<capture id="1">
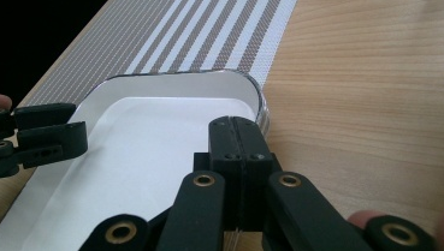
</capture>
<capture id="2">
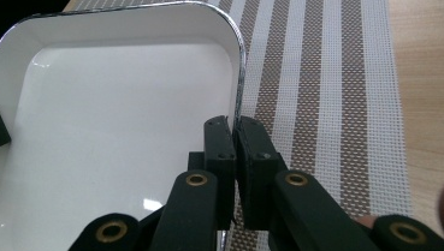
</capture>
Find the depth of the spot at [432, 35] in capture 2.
147 millimetres, roughly.
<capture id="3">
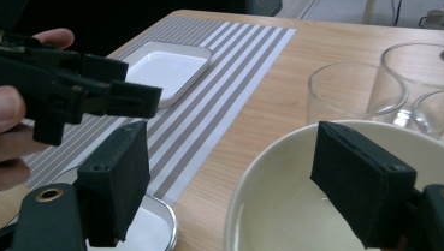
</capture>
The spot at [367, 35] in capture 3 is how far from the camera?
I'd say 439 millimetres.
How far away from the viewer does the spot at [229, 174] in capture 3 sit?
Somewhere near 272 millimetres.
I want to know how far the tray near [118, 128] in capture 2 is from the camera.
Looks like 138 millimetres.
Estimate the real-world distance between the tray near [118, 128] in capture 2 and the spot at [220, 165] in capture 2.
Approximately 84 millimetres.
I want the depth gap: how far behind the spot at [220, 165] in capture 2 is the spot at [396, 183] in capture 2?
Around 40 millimetres deeper.
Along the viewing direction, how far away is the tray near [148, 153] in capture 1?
The depth is 174 millimetres.
